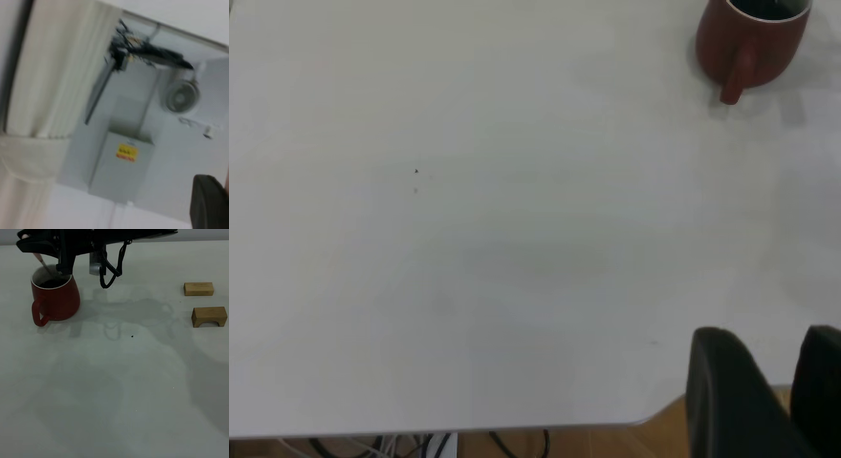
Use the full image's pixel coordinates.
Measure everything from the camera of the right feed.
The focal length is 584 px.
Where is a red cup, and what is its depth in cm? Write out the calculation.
Position in the image: (751, 43)
Endpoints: (695, 52), (795, 52)
Size in the image = 795 - 695 = 100 px
True size ≈ 9.1 cm
Distance from the camera = focal length * true size / size in the image = 584 * 9.1 / 100 = 53.1 cm
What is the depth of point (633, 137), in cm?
55.8
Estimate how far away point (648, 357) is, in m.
0.47
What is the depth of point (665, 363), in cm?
46.5
